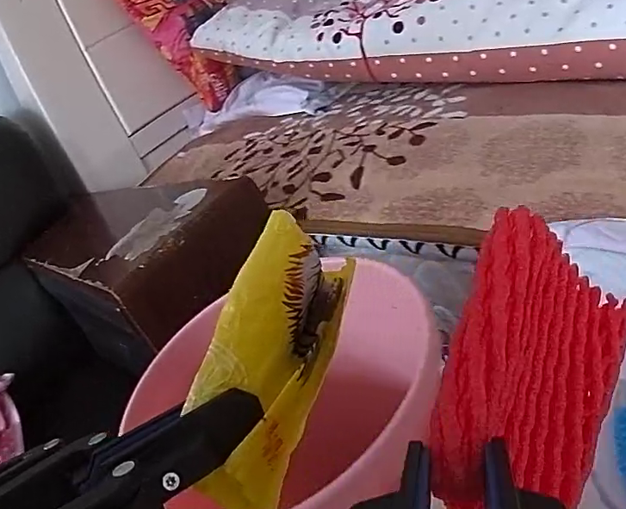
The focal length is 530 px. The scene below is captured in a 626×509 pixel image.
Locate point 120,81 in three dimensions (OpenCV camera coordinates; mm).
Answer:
(-393, -340, 965)

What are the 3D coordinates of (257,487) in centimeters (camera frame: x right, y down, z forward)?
(-2.0, 7.1, 15.5)

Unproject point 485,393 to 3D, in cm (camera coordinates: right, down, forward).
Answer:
(4.1, 3.4, 12.0)

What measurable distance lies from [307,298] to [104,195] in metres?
0.751

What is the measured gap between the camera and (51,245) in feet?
2.417

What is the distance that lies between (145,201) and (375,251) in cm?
30.5

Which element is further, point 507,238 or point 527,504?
point 507,238

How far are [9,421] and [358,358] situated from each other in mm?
565

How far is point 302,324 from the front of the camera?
17.1 cm

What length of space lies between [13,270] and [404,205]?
26.49 inches

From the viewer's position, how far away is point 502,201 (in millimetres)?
415

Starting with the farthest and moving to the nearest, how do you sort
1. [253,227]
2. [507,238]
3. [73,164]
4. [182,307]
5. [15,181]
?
1. [73,164]
2. [15,181]
3. [253,227]
4. [182,307]
5. [507,238]

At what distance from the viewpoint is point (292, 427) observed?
6.39 inches

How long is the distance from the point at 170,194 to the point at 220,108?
44.4cm

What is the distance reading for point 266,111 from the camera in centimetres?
88.6

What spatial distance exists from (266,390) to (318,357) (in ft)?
0.066

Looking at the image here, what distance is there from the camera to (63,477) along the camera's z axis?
0.471 ft

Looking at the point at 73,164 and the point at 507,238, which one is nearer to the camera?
the point at 507,238

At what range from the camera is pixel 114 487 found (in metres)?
0.116

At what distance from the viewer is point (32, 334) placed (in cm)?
76.2

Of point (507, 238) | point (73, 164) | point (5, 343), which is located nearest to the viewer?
point (507, 238)

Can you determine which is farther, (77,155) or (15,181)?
(77,155)

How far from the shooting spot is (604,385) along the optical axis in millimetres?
122
